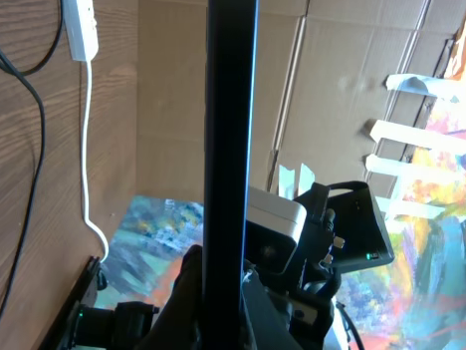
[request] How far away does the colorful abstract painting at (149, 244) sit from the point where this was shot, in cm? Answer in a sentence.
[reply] I'd say 120.0 cm.
